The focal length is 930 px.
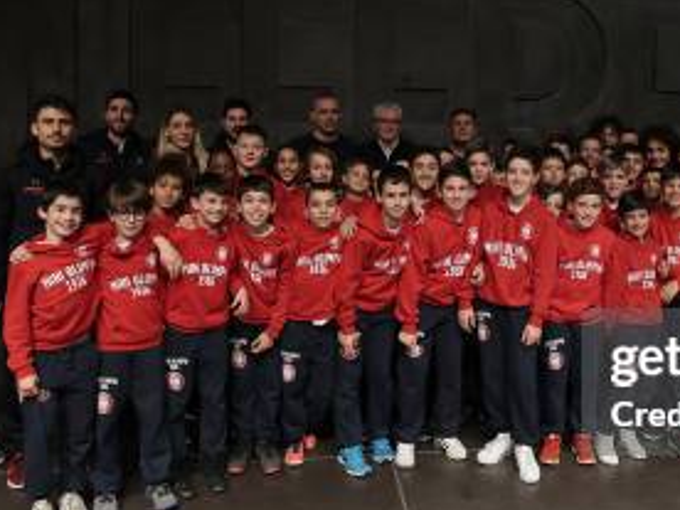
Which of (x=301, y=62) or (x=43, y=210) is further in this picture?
(x=301, y=62)

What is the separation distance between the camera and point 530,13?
736 cm

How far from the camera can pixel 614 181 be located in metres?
4.94

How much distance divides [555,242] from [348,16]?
12.1 feet

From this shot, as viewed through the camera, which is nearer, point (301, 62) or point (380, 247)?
point (380, 247)

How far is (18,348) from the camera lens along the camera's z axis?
13.0ft

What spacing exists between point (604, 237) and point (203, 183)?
6.47 feet

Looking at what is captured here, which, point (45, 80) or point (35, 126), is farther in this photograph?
point (45, 80)

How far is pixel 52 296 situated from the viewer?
401cm

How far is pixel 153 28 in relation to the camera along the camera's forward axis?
771 centimetres

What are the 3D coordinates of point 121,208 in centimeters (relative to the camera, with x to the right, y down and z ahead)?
(-91, -20, 404)

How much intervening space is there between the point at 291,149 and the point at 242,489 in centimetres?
183

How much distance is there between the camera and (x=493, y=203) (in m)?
4.71

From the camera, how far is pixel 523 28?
7363 millimetres

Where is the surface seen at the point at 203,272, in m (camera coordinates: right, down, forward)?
(-0.62, 0.08, 4.36)

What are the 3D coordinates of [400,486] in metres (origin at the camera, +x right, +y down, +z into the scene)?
(0.29, 1.11, 4.45)

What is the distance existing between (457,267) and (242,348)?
3.75 ft

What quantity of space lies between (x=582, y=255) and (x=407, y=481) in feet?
4.64

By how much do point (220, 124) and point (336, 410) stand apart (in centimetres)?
363

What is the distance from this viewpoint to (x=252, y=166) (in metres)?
5.19

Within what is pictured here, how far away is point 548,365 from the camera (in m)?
4.69
